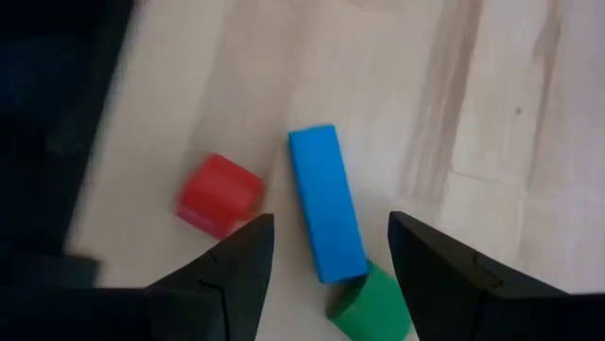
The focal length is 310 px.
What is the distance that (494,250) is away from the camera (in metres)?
0.163

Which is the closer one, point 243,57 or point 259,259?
point 259,259

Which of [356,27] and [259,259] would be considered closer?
[259,259]

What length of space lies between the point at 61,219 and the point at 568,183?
0.269 m

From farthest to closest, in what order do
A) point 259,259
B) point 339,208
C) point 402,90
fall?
point 402,90
point 339,208
point 259,259

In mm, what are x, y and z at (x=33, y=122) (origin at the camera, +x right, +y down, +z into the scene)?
(-138, -25, 154)

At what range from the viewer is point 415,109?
165 mm

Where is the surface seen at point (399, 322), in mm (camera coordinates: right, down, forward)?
(44, 69, 139)

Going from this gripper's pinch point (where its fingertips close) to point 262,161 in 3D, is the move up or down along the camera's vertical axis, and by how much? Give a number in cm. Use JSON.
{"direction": "up", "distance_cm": 2.4}

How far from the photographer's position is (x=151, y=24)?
16.0cm

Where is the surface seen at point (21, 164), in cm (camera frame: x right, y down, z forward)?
(-14.2, -0.4, 15.2)

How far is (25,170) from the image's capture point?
152 mm

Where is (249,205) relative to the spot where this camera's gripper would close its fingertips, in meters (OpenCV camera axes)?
(-0.036, -0.003, 0.035)

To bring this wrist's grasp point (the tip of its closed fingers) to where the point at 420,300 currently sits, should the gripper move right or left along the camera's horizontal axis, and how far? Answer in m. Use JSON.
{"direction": "right", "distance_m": 0.021}

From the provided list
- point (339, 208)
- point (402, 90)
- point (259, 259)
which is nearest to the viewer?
point (259, 259)

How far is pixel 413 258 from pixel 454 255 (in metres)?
0.016

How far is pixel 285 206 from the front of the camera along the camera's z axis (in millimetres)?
158

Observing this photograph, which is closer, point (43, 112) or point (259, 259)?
point (259, 259)

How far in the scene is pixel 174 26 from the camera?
0.161m

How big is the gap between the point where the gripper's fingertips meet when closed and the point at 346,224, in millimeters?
37

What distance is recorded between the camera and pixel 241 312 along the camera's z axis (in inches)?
2.75

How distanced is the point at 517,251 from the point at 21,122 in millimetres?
268

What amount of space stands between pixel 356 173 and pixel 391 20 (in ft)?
0.287

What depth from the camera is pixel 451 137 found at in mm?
165

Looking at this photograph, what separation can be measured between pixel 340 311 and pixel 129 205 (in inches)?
4.63

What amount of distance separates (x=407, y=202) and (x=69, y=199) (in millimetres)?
174

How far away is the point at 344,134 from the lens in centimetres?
16.2
